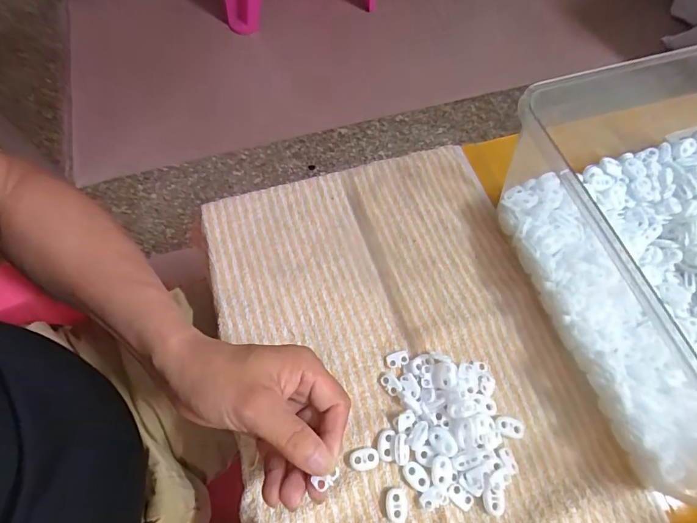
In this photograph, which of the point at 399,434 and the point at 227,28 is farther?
the point at 227,28

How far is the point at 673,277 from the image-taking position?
362 millimetres

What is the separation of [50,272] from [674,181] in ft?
1.771

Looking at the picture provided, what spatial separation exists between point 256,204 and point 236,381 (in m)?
0.208

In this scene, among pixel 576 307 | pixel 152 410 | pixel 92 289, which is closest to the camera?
pixel 92 289

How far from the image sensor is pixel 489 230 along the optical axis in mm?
402

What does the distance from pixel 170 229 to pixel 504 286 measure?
81.9 centimetres

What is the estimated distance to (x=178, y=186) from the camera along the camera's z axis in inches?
39.76

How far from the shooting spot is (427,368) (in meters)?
0.338

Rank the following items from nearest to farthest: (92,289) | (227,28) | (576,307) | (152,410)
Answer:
(92,289)
(576,307)
(152,410)
(227,28)

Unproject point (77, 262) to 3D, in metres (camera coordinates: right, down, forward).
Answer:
(-0.203, 0.001, 0.309)

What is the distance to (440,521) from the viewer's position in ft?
0.986

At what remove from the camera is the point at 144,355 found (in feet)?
0.935

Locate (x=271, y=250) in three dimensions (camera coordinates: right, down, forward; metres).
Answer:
(-0.074, -0.011, 0.398)

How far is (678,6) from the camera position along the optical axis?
1.280 meters

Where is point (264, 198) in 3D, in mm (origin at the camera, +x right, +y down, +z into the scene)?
(-85, -63, 418)

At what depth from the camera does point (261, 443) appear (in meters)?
0.289

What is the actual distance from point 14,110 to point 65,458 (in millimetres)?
1111

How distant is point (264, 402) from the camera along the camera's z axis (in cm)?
25.4

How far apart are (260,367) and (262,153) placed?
868 millimetres

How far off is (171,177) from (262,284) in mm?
762

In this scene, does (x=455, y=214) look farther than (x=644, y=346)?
Yes

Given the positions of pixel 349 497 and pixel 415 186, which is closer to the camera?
pixel 349 497
